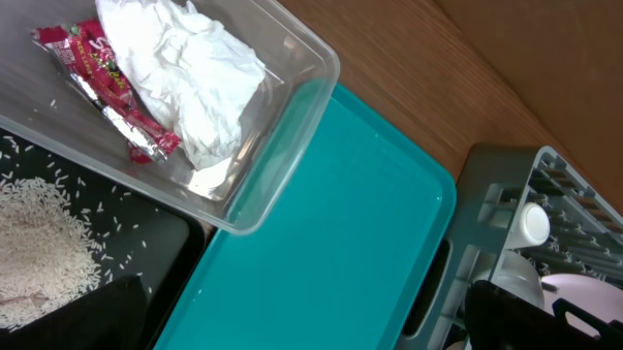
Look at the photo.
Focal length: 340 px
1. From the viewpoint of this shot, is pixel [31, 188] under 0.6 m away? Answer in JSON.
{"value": true}
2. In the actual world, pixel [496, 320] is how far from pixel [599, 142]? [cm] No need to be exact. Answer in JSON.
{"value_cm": 69}
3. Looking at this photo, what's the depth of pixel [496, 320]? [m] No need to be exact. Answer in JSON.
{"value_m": 0.08}
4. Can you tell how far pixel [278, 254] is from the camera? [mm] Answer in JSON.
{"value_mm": 400}
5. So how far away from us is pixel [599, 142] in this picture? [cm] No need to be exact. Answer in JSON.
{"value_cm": 59}
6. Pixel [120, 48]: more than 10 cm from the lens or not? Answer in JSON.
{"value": true}
